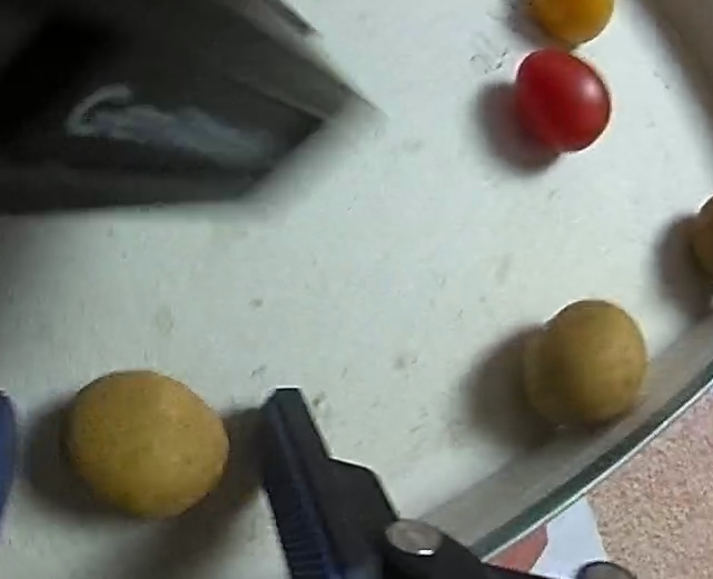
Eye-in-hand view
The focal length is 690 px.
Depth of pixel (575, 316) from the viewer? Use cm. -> The camera is 13.5 cm from pixel (575, 316).
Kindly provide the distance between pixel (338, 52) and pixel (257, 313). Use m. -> ~0.063 m
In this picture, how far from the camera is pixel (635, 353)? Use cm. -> I'd say 13.1 cm.
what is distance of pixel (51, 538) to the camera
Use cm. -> 11.6 cm or so.
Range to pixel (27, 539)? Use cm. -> It's roughly 11.4 cm from the lens.
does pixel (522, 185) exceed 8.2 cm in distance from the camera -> Yes.
